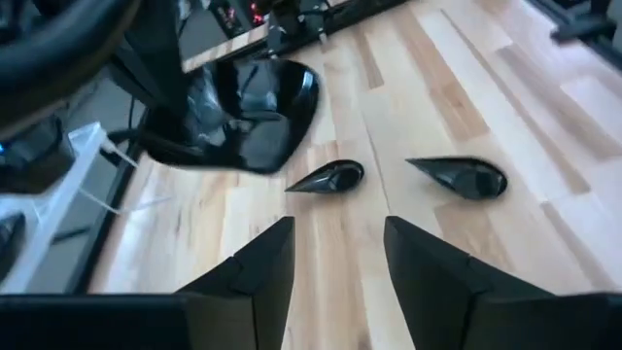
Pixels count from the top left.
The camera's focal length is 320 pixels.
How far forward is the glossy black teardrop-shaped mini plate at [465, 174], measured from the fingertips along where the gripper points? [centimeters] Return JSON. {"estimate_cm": 21.2}
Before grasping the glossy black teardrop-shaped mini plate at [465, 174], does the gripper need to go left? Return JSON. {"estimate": false}
